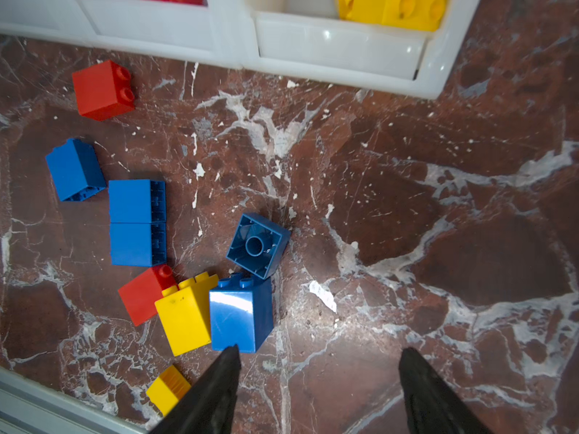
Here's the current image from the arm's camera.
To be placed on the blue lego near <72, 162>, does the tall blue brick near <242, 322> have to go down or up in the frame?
Up.
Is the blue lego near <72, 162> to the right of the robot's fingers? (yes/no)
No.
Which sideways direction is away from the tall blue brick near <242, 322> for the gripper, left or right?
Right.
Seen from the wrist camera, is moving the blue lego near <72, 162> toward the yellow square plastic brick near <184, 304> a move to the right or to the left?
Right.
